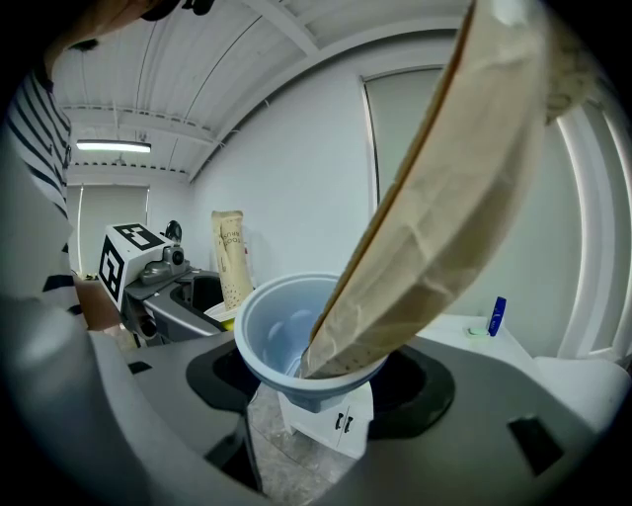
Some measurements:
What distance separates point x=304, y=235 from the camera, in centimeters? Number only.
100.3
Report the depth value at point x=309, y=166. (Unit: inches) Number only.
37.4
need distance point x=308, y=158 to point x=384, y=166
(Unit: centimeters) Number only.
51.7
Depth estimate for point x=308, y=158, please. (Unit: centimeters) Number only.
95.2
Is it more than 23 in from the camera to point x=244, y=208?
Yes
